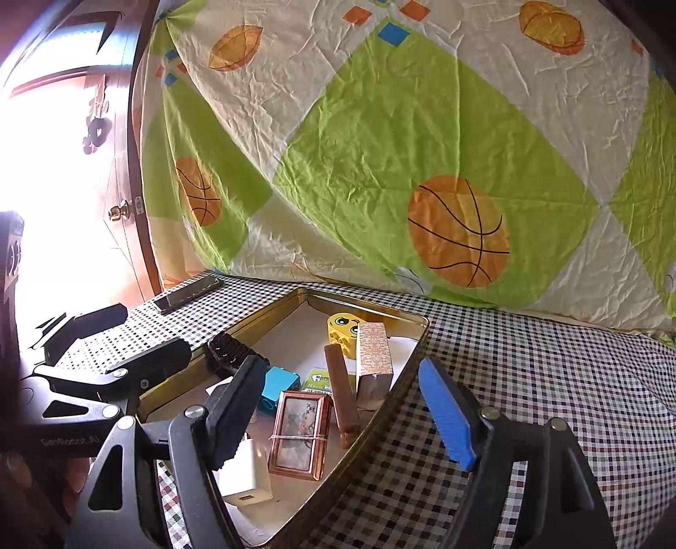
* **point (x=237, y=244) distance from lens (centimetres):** 49.8
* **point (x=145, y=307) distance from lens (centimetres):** 43.7
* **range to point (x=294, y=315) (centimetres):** 36.8
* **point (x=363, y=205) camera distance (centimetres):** 36.5
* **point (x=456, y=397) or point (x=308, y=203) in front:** point (x=456, y=397)
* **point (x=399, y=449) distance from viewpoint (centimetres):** 19.1
